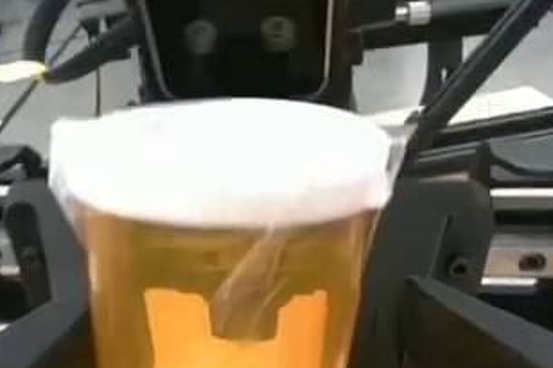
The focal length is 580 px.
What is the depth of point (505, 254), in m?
0.14
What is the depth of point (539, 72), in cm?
269.2
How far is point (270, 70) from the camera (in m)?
0.14
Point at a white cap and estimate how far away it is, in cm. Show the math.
Pixel: (232, 162)
Opposite edges: (52, 163), (395, 163)
Span in pixels = 395 - 52 = 343 px
Real span ≈ 4.2 cm
Depth = focal length · real span / span in pixels = 580 · 4.2 / 343 = 7.1 cm
